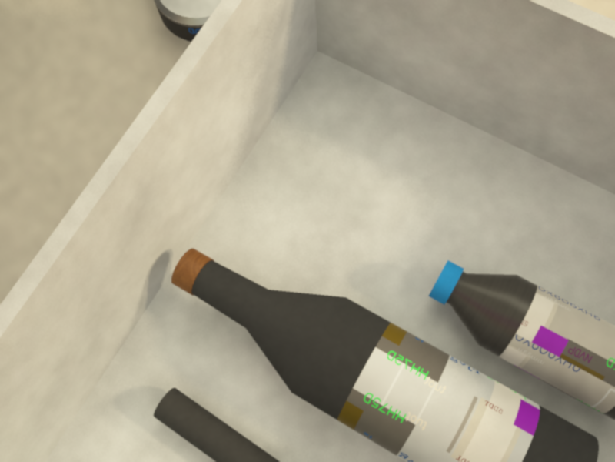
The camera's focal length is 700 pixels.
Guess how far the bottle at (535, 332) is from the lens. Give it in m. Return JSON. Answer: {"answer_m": 0.470}
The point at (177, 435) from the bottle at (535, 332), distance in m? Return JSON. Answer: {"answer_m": 0.264}
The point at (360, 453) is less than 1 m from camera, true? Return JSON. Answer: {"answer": true}
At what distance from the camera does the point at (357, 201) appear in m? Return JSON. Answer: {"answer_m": 0.565}
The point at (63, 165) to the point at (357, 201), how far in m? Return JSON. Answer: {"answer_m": 0.249}
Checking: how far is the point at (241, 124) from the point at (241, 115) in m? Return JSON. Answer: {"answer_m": 0.011}
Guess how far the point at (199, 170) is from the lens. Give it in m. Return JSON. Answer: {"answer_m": 0.504}
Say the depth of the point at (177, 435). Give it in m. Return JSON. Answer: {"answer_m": 0.512}
